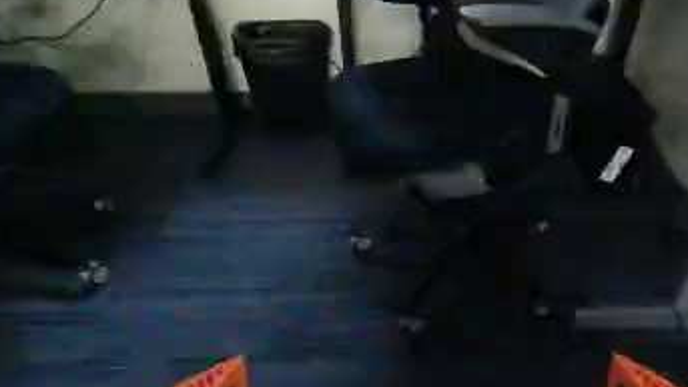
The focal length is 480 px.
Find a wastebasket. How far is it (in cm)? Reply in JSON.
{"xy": [281, 53], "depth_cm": 185.9}
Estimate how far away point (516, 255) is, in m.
1.493
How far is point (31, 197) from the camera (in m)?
1.579
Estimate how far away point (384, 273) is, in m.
1.446
